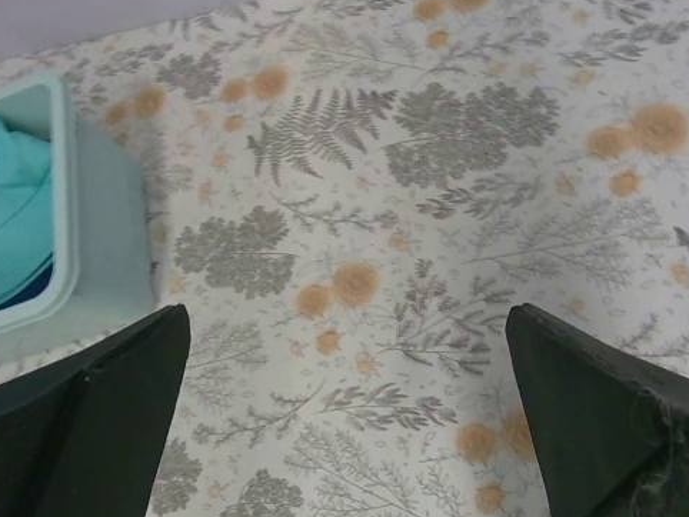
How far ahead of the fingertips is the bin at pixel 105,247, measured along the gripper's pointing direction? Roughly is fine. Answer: 214 mm
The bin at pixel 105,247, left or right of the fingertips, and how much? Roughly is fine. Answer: left: 207 mm
